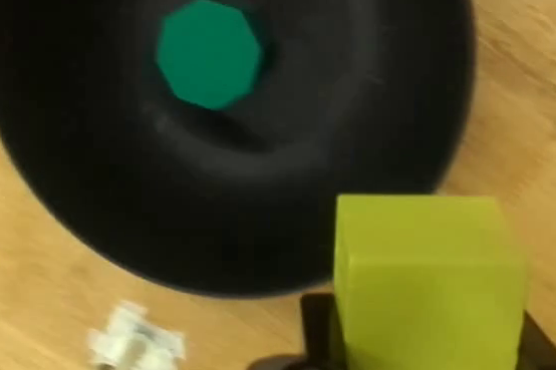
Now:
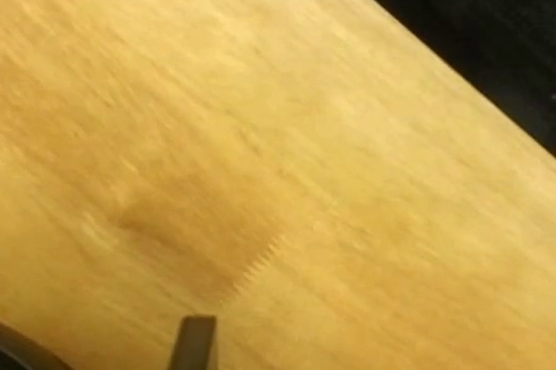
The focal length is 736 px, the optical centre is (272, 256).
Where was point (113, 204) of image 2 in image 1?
out of view
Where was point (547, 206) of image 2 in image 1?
out of view
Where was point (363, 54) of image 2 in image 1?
out of view
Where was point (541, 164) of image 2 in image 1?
out of view
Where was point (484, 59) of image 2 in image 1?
out of view
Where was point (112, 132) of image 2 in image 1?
out of view
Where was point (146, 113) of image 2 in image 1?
out of view
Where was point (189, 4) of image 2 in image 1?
out of view
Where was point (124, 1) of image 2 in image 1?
out of view
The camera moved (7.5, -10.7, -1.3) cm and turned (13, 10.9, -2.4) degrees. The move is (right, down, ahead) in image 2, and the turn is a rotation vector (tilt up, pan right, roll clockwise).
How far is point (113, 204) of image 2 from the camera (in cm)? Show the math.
Same point in image 1: out of view, so can't triangulate
Depth by eye ≈ 30.7 cm
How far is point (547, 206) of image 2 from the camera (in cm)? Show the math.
Same point in image 1: out of view, so can't triangulate
Depth by eye ≈ 31.2 cm
